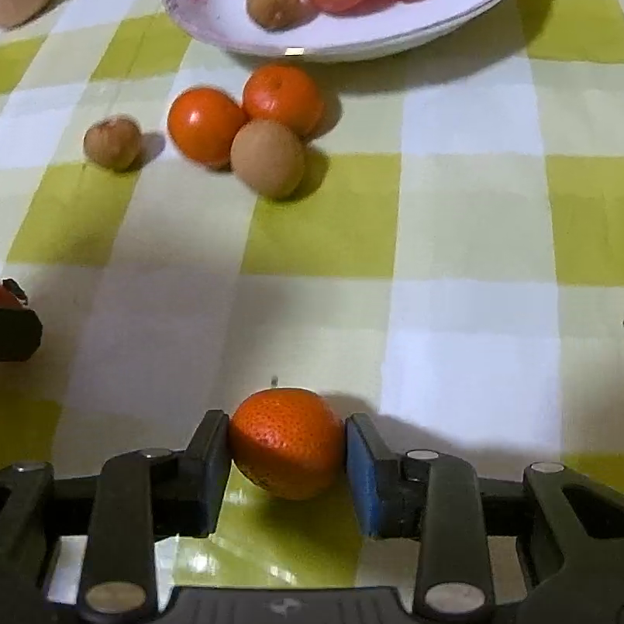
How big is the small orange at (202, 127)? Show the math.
True span ≈ 3.0 cm
Endpoints: (189, 159), (219, 90)
Span in pixels = √((219 − 189)² + (159 − 90)²) = 75 px
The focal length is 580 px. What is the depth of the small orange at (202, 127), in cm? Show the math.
Distance = focal length × true span / span in pixels = 580 × 3.0 / 75 = 23.2 cm
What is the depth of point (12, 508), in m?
0.072
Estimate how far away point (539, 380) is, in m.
0.163
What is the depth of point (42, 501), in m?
0.078
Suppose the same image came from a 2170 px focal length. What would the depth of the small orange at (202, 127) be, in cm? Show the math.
Distance = focal length × true span / span in pixels = 2170 × 3.0 / 75 = 86.8 cm
